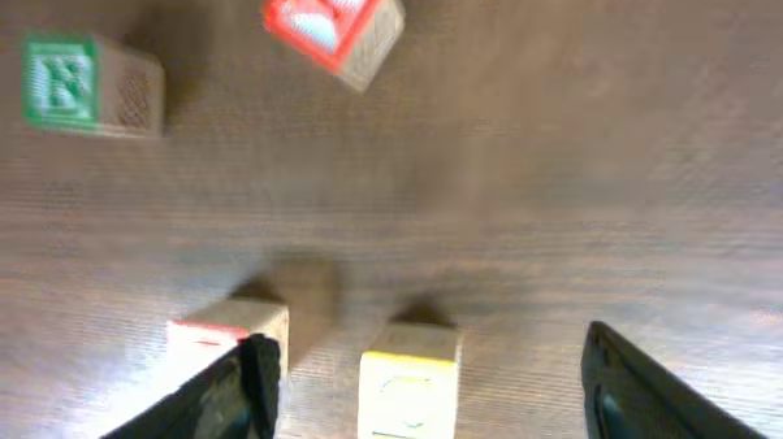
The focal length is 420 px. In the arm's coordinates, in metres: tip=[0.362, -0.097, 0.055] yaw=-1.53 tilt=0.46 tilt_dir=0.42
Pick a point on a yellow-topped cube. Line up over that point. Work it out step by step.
Yellow-topped cube: pixel (411, 359)
Where the gripper would land: (444, 292)
Error right in the picture: about -0.008 m
Error up in the picture: about -0.016 m
Picture right, in the arm's axes = (cos(yaw), sin(yaw)) = (cos(-1.53), sin(-1.53)) = (0.041, -0.999)
Picture up, in the arm's axes = (-sin(yaw), cos(yaw)) = (0.999, 0.041)
Move = error right * picture right + error up * picture up = -0.008 * (0.041, -0.999) + (-0.016) * (0.999, 0.041) = (-0.016, 0.007) m
Target = tip + move = (0.362, -0.097) + (-0.016, 0.007) = (0.346, -0.090) m
Length of the move = sqrt((-0.016)^2 + 0.007^2) = 0.017 m
Lined up before moving (within 0.02 m)? 0.017 < 0.02, so yes
